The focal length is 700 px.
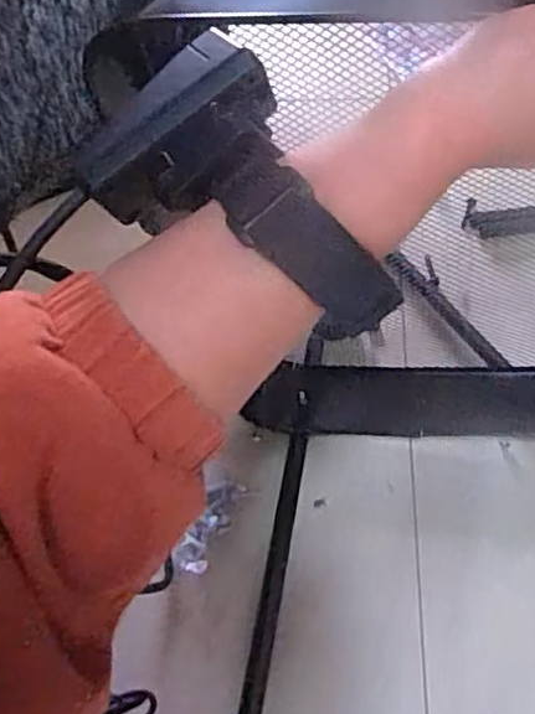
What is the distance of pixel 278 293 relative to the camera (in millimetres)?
216

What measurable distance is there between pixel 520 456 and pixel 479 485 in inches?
1.66

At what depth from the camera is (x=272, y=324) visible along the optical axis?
219mm

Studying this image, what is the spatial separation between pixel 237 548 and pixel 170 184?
421 millimetres

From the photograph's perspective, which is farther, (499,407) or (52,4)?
(499,407)

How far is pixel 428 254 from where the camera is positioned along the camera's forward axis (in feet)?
2.294

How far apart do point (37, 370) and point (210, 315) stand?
4.7cm

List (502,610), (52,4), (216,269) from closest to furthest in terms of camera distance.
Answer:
(216,269), (52,4), (502,610)

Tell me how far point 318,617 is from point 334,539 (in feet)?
0.175

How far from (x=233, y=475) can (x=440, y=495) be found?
0.552 ft

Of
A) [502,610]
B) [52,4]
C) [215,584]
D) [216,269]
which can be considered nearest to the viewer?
[216,269]

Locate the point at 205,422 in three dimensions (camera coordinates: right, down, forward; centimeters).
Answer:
(-1.6, 1.6, 22.3)

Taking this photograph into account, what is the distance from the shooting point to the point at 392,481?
59.7 cm

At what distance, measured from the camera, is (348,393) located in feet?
2.019

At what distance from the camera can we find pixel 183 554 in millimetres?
591

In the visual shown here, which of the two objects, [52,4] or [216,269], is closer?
[216,269]

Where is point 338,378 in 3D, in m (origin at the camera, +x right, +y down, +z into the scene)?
(0.065, 0.014, 0.622)

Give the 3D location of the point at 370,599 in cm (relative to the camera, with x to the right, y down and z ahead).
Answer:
(8.3, 17.1, 56.1)

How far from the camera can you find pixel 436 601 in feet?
1.806

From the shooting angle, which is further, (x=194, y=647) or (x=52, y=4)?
(x=194, y=647)

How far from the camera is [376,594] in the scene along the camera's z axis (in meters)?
0.561

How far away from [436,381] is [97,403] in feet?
1.445

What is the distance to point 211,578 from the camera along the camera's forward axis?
59.4cm
